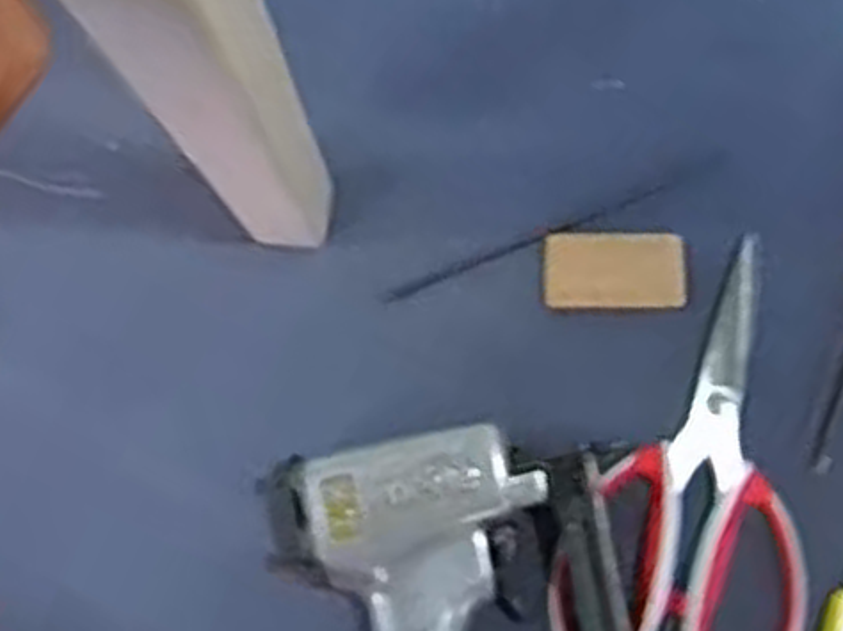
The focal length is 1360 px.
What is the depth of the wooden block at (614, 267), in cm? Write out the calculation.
Edges: (541, 276), (688, 276)
True size ≈ 6.4 cm
Size in the image = 688 - 541 = 147 px
Depth = focal length × true size / size in the image = 1360 × 6.4 / 147 = 59.2 cm
